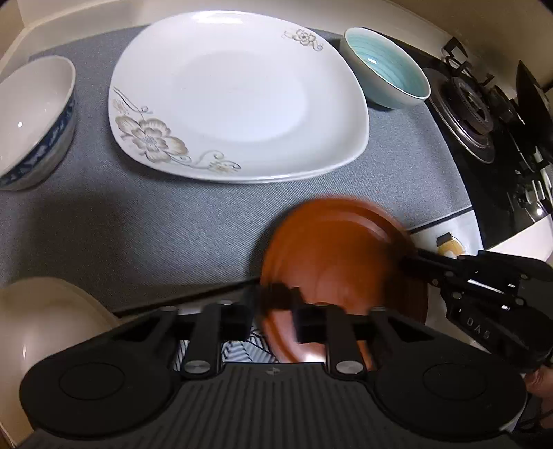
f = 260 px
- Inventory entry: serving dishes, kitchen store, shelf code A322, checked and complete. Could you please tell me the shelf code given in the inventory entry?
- A322
- I want to know how far the orange plate seen at (339, 256) is from the camera. Measure in metres.
- 0.162 m.
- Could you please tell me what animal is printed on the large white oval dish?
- It has flowers, not an animal.
- Would you say the grey mat seen at (138, 225) or the teal bowl seen at (387, 66) is farther from the camera?
- The teal bowl.
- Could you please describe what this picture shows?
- A black gripper is near a reddish-brown plate on a kitchen surface, with a grey mat, other dishes and a gas hob around it.
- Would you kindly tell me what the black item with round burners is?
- It is a gas hob.
- Tell me the distance from the viewpoint to point (360, 64). Measure in metres.
- 0.199 m.
